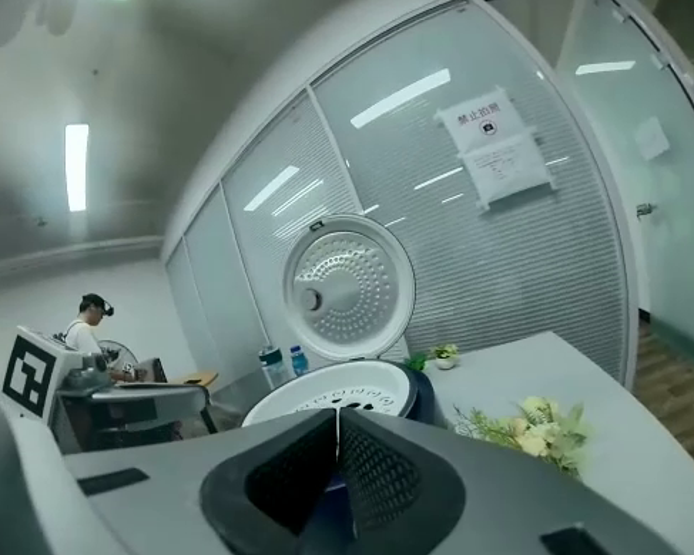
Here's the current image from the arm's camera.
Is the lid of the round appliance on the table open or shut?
The lid of the round appliance is open, standing upright.
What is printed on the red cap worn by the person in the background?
The cap worn by the person in the background is black, not red, and no print can be made out on it.
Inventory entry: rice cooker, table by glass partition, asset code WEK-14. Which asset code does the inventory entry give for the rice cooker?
The inventory entry gives the asset code WEK-14.
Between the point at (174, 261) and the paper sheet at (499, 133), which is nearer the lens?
The paper sheet at (499, 133).
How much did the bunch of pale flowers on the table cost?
The photo can't tell.
